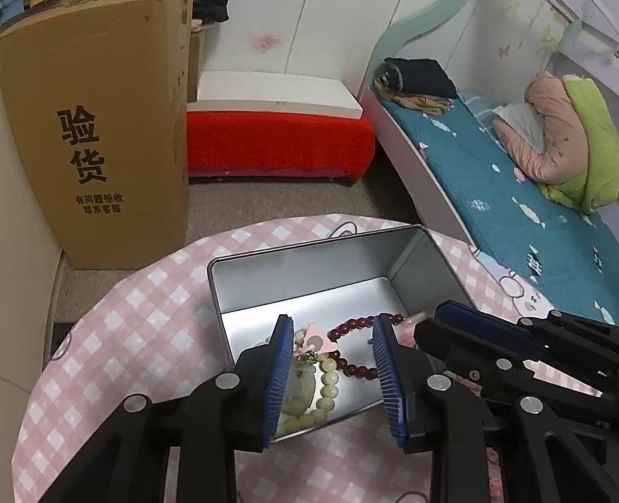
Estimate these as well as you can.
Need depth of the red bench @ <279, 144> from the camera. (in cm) approximately 115.4 cm
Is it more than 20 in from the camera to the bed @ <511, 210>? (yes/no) yes
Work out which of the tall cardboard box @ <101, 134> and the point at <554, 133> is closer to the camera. the tall cardboard box @ <101, 134>
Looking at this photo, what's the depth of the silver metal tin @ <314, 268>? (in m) approximately 0.200 m
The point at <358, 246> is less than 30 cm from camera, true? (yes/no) yes
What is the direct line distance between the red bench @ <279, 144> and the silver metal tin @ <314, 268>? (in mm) approximately 1050 mm
